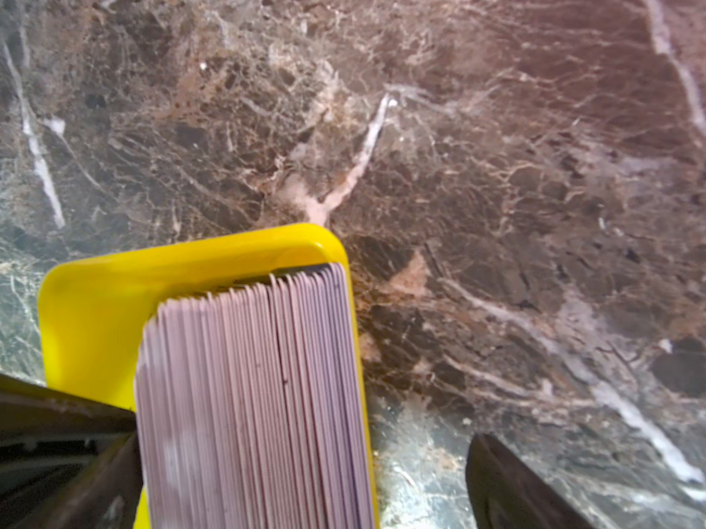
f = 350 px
Operator: To tow the marble at (533, 117) toward the nearer side edge of the picture, do you pull it left?
Robot: No.
Operator: If the image were mirrored left to right before planning, on which side, left or right, would the marble at (533, 117) appear?
Robot: Left.
Operator: With the least rotation, the arm should get the bright yellow plastic tray at (99, 296) off the edge of the image. Should the camera yaw left or right?
Robot: Right.
